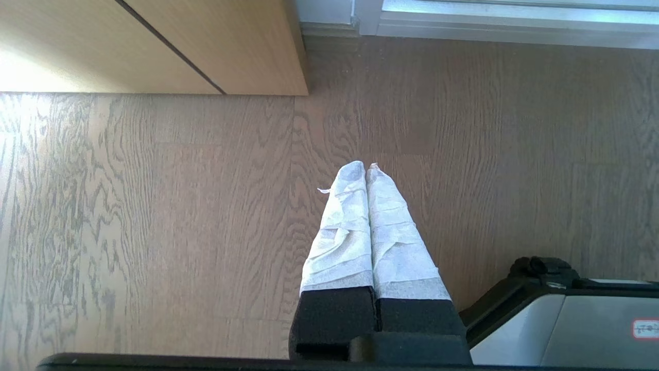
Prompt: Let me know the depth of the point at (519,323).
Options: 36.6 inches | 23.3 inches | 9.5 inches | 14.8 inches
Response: 14.8 inches

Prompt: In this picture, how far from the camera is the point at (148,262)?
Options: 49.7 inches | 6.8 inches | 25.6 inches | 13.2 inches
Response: 25.6 inches

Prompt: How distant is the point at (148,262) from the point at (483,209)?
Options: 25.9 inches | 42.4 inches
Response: 25.9 inches

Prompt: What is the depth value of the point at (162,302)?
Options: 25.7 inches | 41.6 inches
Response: 25.7 inches

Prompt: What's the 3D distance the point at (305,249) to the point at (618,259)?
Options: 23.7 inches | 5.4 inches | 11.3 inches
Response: 23.7 inches

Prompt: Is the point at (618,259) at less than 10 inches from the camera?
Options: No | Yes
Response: No

